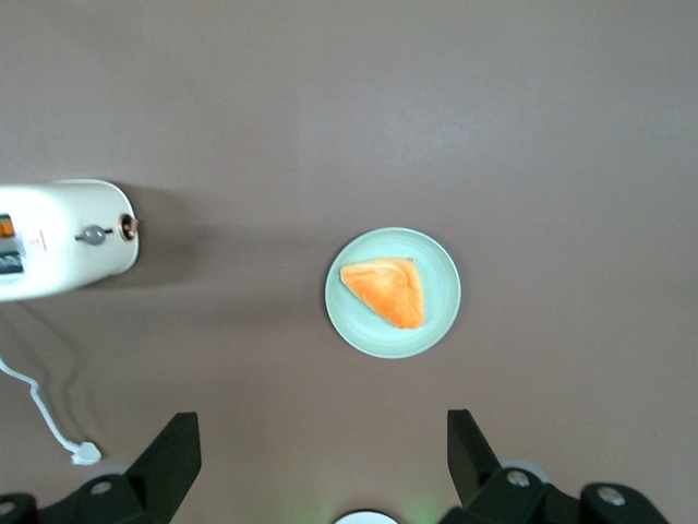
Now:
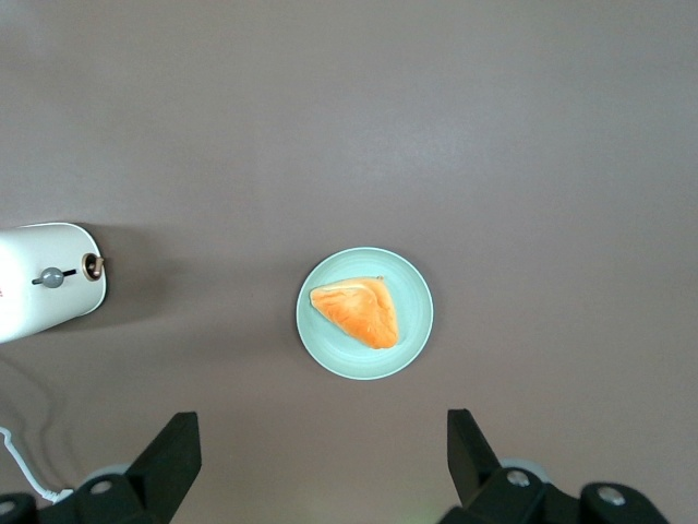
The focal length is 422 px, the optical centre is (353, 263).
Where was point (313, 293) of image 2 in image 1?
[344, 269]
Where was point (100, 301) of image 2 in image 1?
[132, 262]
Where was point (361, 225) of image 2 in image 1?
[396, 206]
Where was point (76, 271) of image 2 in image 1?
[113, 230]
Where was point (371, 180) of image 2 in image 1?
[410, 162]
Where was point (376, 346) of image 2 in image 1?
[402, 326]
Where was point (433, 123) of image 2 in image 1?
[477, 109]
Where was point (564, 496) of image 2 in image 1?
on the gripper
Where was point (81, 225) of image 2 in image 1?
[116, 184]
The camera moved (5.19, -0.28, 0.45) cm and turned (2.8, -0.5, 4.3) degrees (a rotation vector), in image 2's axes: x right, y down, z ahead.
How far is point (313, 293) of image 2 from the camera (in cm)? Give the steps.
Same point in image 1: (344, 269)
Lens distortion: small
With the camera's turn undone = (344, 269) rotated by (-2.8, 0.5, -4.3) degrees = (349, 290)
Parallax in x = 349 - 313 = 36 px
Pixels from centre = 349 - 353 = -4 px
Depth = (focal length * move right - pixels from centre * move ahead) / parallax = (422 * 5.19 - (-4) * 0.45) / 36 = (2190.18 - (-1.8)) / 36 = 2191.98 / 36 = 60.9 cm
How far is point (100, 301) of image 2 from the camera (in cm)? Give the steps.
Same point in image 1: (132, 262)
Lens distortion: small
With the camera's turn undone = (132, 262) rotated by (-2.8, 0.5, -4.3) degrees = (138, 299)
Parallax in x = 138 - 100 = 38 px
Pixels from centre = 138 - 353 = -215 px
Depth = (focal length * move right - pixels from centre * move ahead) / parallax = (422 * 5.19 - (-215) * 0.45) / 38 = (2190.18 - (-96.75)) / 38 = 2286.93 / 38 = 60.2 cm
